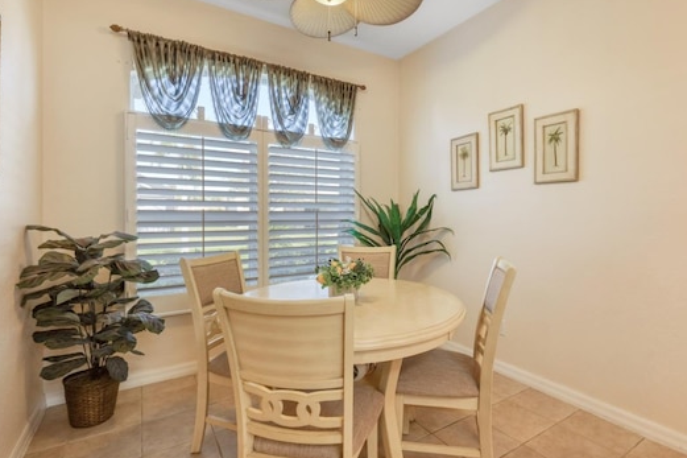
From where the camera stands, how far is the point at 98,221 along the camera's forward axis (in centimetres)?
248

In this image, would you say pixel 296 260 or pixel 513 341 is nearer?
pixel 513 341

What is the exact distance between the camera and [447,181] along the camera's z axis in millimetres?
3060

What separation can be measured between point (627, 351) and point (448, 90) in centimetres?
235

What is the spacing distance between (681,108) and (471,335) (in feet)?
6.86

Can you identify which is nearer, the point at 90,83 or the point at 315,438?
the point at 315,438

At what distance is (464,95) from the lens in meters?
2.87

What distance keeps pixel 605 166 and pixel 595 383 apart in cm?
131

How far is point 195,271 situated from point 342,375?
114 centimetres

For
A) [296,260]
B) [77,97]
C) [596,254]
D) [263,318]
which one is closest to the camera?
[263,318]

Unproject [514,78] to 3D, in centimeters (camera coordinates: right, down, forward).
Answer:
(127, -111, 245)

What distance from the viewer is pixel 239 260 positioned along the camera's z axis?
2.16 meters

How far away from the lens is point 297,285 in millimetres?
2113

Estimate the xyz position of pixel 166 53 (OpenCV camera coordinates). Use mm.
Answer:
(-1225, -1236, 2546)

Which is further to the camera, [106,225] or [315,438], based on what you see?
[106,225]

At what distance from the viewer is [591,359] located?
2.05 metres

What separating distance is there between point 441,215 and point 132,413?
2634 millimetres

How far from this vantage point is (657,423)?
176 centimetres

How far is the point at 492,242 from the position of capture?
266cm

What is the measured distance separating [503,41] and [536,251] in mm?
1597

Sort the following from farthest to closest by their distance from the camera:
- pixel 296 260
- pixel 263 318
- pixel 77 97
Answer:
pixel 296 260 > pixel 77 97 > pixel 263 318

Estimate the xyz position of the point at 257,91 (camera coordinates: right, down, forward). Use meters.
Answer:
(-0.67, -1.10, 2.84)

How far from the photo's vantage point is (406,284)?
2.12 m
